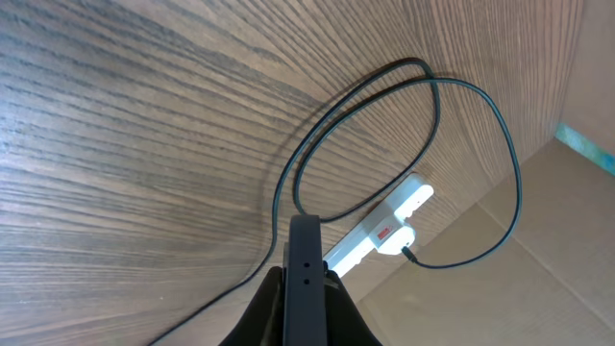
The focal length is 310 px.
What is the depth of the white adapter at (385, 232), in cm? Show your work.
Actual span ≈ 6.2 cm
Endpoints: (368, 215), (401, 249)
Span in pixels = √((401 − 368)² + (249 − 215)²) = 47 px
Depth = focal length × actual span / span in pixels = 310 × 6.2 / 47 = 40.9 cm
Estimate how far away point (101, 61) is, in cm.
14.6
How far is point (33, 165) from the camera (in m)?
0.16
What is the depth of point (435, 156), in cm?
42.2
